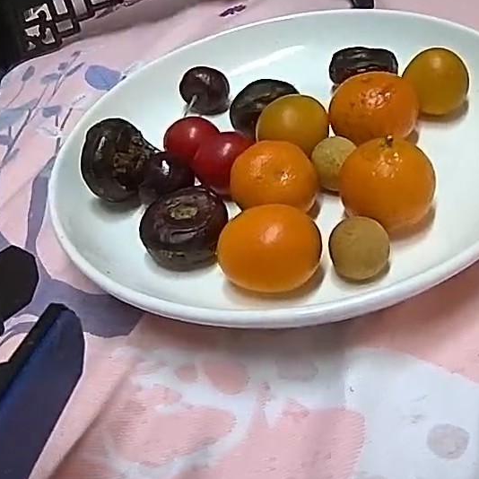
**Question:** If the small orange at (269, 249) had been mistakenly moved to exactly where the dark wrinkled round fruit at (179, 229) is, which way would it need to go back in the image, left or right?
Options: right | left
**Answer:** right

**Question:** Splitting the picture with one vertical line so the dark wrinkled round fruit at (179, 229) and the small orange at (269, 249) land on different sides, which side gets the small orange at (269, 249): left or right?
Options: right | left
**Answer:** right

